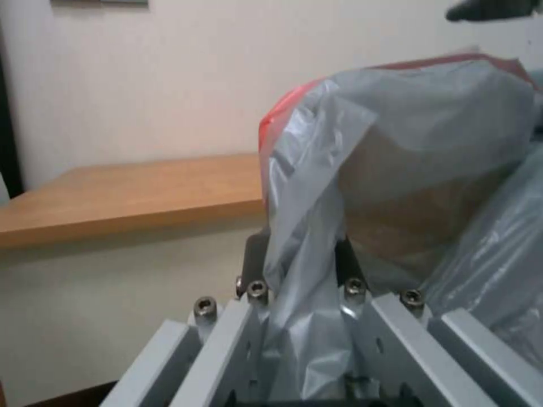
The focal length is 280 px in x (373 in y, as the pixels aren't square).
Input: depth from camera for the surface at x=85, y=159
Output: 22.0 inches.
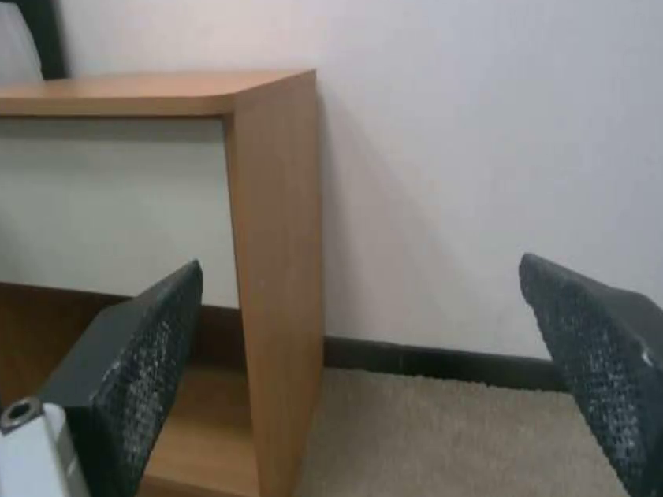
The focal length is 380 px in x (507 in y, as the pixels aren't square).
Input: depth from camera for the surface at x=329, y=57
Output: 24.5 inches.
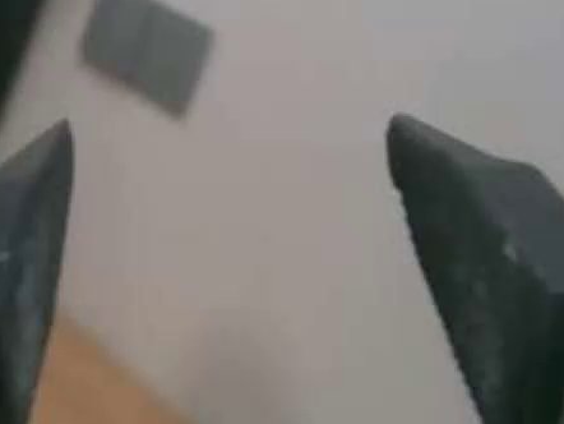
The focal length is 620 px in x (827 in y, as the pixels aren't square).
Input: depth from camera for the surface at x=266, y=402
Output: 27.6 inches.
